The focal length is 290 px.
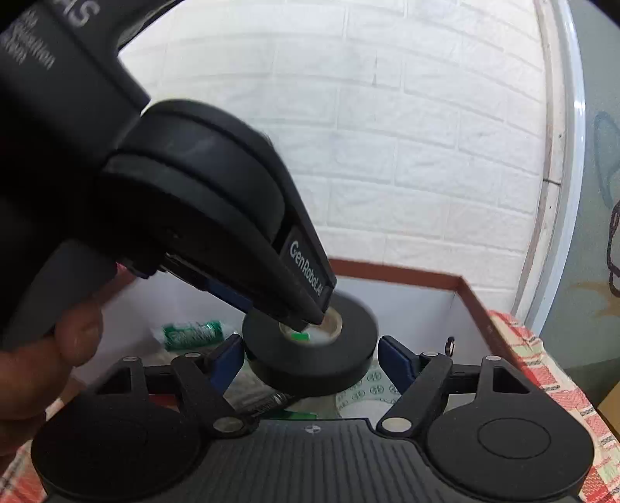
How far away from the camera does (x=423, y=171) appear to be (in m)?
0.401

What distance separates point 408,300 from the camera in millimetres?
247

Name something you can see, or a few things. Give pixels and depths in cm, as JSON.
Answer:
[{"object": "green-and-white wrapper", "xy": [192, 332], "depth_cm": 22.8}, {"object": "tape roll", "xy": [310, 348], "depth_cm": 13.7}, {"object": "box", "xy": [476, 305], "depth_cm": 20.2}]

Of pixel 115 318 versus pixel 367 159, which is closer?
pixel 115 318

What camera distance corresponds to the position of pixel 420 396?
0.225 feet

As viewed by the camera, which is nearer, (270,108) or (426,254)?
(270,108)

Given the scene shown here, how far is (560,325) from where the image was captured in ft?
1.541

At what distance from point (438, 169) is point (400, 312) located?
10.65 inches

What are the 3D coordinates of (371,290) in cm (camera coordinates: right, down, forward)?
(5.0, 1.5, 24.9)

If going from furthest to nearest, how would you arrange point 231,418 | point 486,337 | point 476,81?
point 476,81 → point 486,337 → point 231,418

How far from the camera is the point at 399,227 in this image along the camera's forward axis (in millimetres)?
431

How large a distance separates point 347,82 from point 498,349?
0.393 metres

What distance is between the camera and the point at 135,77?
0.337 meters

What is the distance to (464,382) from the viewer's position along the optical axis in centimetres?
8.1

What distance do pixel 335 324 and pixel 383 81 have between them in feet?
1.263

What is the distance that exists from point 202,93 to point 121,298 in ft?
1.114

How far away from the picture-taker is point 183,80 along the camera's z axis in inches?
13.70

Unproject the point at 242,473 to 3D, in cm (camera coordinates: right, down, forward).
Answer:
(-1.3, 3.6, 4.2)
